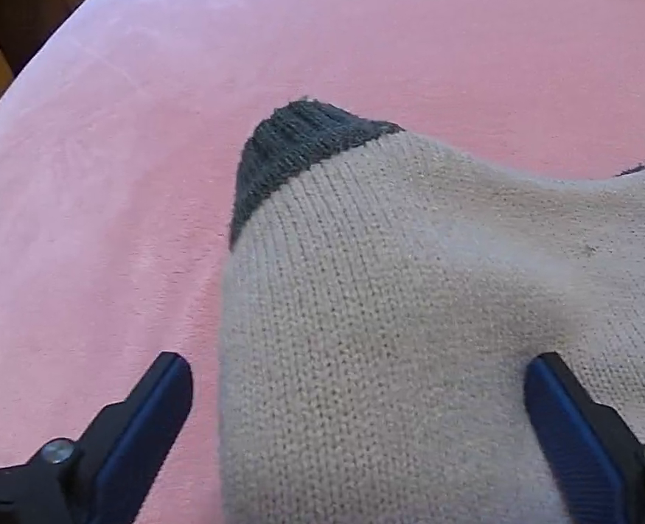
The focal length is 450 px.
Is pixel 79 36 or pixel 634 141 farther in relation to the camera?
pixel 79 36

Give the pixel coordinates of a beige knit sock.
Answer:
[465,326]

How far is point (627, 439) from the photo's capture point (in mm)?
73

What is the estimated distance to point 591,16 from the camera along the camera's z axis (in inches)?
13.87

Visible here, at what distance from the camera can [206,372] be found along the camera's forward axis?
0.189 m

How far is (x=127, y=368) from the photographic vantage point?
7.55 inches

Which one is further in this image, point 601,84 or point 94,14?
point 94,14

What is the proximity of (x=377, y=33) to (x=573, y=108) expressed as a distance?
0.172m

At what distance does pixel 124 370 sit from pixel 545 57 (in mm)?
369

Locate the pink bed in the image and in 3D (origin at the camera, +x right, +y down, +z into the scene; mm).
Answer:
(354,17), at (26, -219, 364)

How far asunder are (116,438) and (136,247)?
165 millimetres

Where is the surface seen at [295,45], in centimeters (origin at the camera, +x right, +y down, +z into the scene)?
(-2.4, -17.6, 34.1)

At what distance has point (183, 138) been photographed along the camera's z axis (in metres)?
0.282

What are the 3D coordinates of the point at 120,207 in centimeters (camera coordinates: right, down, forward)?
(-12.1, -3.1, 25.1)

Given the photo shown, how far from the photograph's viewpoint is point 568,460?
0.085 m

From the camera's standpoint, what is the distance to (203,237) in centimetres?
23.2

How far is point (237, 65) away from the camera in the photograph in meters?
0.330

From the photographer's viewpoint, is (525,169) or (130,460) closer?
(130,460)

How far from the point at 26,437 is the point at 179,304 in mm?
105
